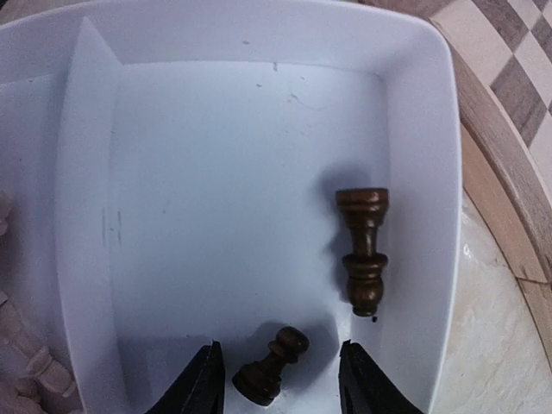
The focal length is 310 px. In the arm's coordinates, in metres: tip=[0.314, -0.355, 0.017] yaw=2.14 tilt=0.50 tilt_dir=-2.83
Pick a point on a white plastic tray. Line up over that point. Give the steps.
White plastic tray: at (213, 124)
Where the gripper would land: (280, 357)
Offset right in the picture ≈ -0.020 m
Offset up in the picture ≈ 0.078 m
Picture right, in the arm's axes = (cos(yaw), sin(yaw)) = (cos(2.14), sin(2.14)) = (-0.539, 0.842)
Picture up, in the arm's axes = (-sin(yaw), cos(yaw)) = (-0.842, -0.539)
Move = offset right × picture right + offset up × picture up = -0.020 × (-0.539, 0.842) + 0.078 × (-0.842, -0.539) = (-0.055, -0.059) m
Target = tip + move = (0.314, -0.355) + (-0.055, -0.059) = (0.259, -0.414) m
Length of the move = √((-0.055)² + (-0.059)²) = 0.081 m
Lined up to begin with (within 0.02 m)? 0.081 ≥ 0.02, so no
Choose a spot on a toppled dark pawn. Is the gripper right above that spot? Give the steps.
Toppled dark pawn: at (257, 379)
Where the gripper would land: (280, 357)
Offset right in the picture ≈ -0.008 m
Offset up in the picture ≈ -0.008 m
Picture right, in the arm's axes = (cos(yaw), sin(yaw)) = (cos(2.14), sin(2.14)) = (-0.539, 0.842)
Picture up, in the arm's axes = (-sin(yaw), cos(yaw)) = (-0.842, -0.539)
Move = offset right × picture right + offset up × picture up = -0.008 × (-0.539, 0.842) + (-0.008) × (-0.842, -0.539) = (0.011, -0.002) m
Target = tip + move = (0.314, -0.355) + (0.011, -0.002) = (0.325, -0.357) m
Length of the move = √(0.011² + (-0.002)²) = 0.011 m
Lined up (within 0.02 m)? 0.011 < 0.02, so yes
